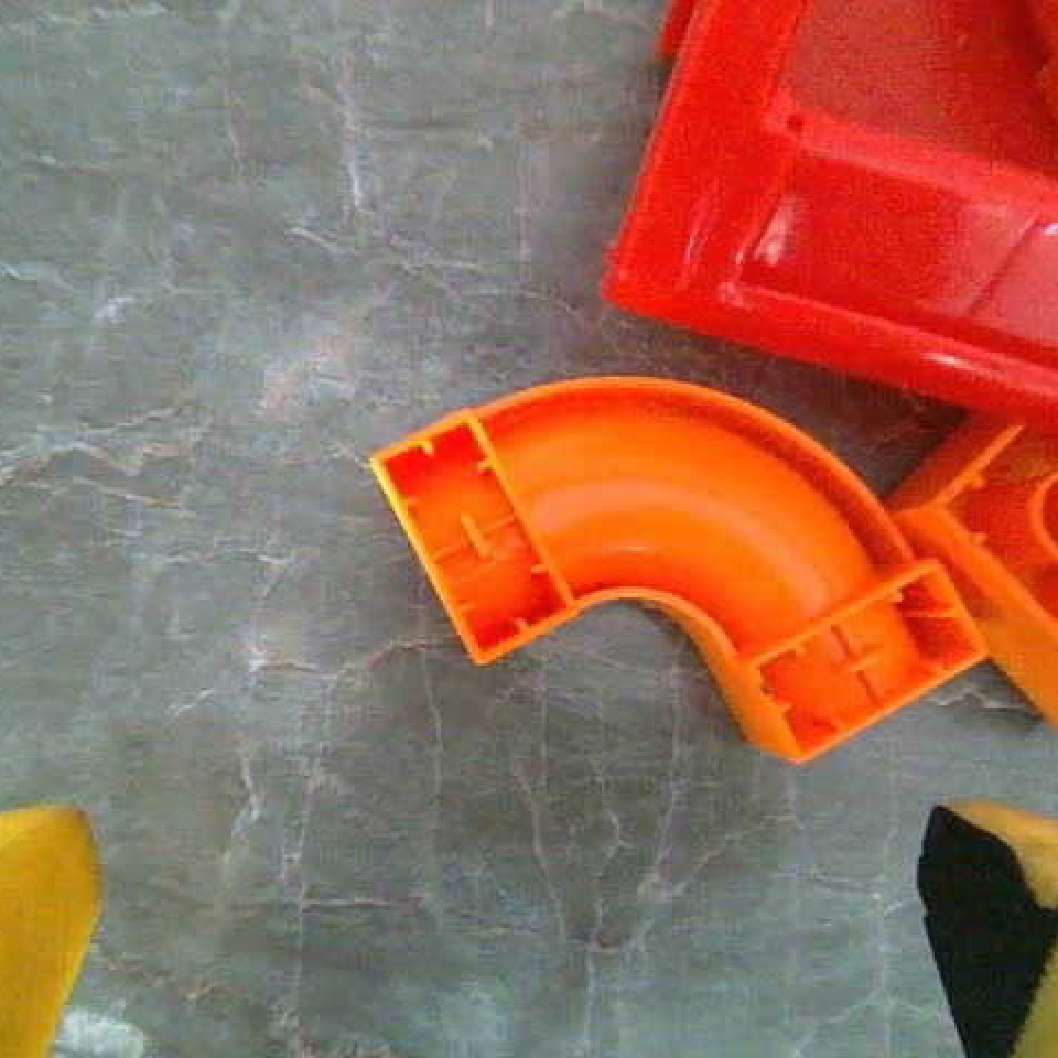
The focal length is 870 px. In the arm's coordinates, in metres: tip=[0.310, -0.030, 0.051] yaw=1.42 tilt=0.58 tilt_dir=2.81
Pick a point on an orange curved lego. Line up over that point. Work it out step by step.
Orange curved lego: pixel (552, 501)
Spot straight below the gripper: (470, 790)
Offset right in the image ~ 0.011 m
Offset up in the image ~ 0.041 m
Image right, in the arm's axes = (cos(yaw), sin(yaw)) = (cos(1.42), sin(1.42)) = (0.150, 0.989)
Image up, in the arm's axes = (-sin(yaw), cos(yaw)) = (-0.989, 0.150)
Move = offset right * image right + offset up * image up = 0.011 * (0.150, 0.989) + 0.041 * (-0.989, 0.150) = (-0.039, 0.017) m
Goal = tip + move = (0.310, -0.030) + (-0.039, 0.017) = (0.271, -0.013) m
Length of the move = sqrt((-0.039)**2 + 0.017**2) = 0.043 m
Lined up to begin with (within 0.02 m)? 0.043 >= 0.02, so no
